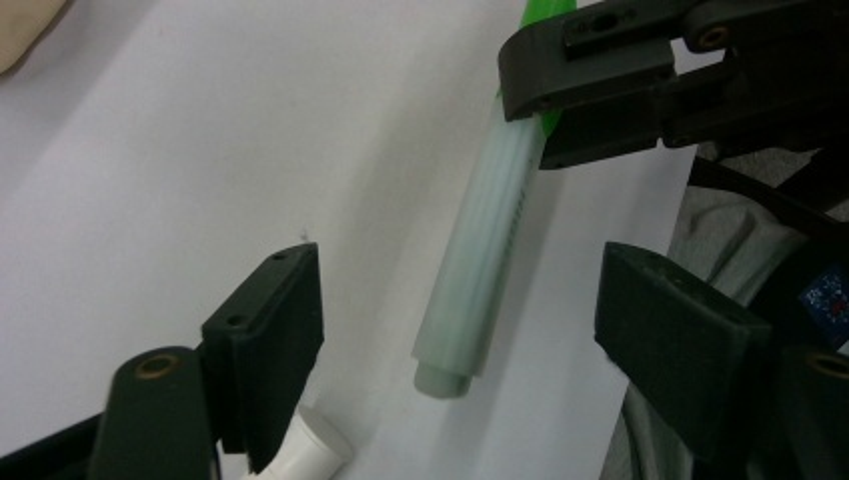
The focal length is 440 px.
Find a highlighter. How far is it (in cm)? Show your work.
Pixel: (481, 261)
Endpoints: (435, 396), (524, 120)
Size in the image = sqrt((524 - 435)^2 + (396 - 120)^2) = 290 px
Physical size ≈ 7.3 cm
Depth = focal length * physical size / size in the image = 440 * 7.3 / 290 = 11.1 cm
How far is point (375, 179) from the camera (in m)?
0.196
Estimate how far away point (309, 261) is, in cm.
9.3
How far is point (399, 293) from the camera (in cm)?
18.1
